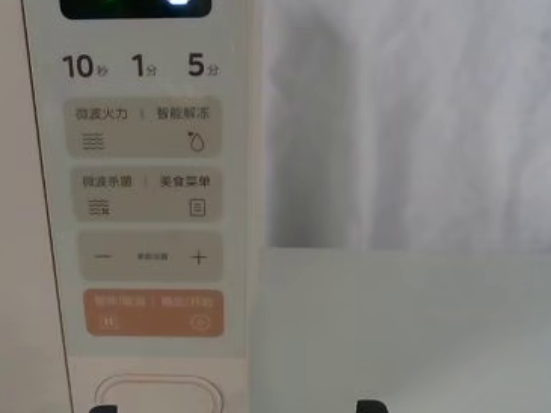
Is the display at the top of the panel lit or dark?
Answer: The display is lit, with some glowing marks visible at its lower edge.
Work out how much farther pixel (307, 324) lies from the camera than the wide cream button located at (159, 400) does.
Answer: 5.7 inches
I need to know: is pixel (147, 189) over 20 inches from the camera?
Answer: No
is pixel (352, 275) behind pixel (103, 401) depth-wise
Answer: Yes
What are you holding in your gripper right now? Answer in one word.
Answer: Nothing
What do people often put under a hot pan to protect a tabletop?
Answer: A trivet or heat-proof mat
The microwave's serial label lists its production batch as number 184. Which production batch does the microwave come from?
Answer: The microwave comes from production batch 184.
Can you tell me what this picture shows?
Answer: It shows the control panel of a pale microwave with Chinese labels, next to a pale surface and a whitish, creased backdrop.
